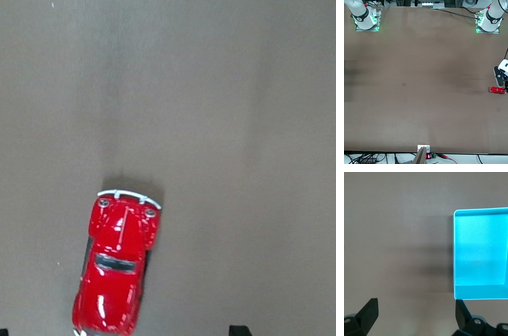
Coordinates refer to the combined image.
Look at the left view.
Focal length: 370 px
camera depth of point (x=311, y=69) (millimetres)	250
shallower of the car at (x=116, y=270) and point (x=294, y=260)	car at (x=116, y=270)
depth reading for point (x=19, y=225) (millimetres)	254
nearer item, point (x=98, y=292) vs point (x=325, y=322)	point (x=98, y=292)
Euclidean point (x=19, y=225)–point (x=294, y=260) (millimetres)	198
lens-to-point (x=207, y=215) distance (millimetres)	261
